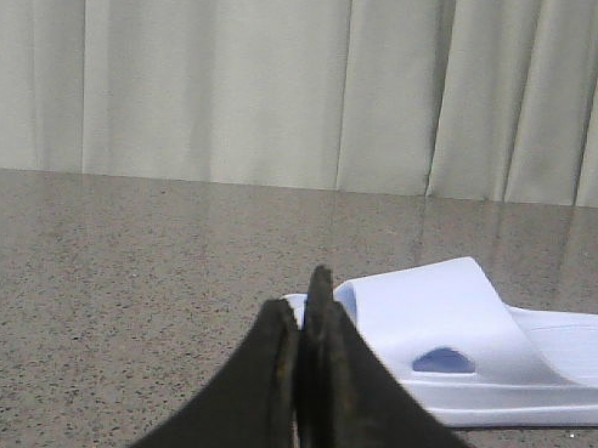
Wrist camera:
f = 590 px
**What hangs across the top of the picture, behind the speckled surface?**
A pale curtain

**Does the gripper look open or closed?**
It looks closed, as its dark fingers appear to be together with no clear gap at the tips.

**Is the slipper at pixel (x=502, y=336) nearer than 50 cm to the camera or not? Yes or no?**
yes

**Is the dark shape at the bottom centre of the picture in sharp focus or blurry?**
It is blurry, especially along its edges.

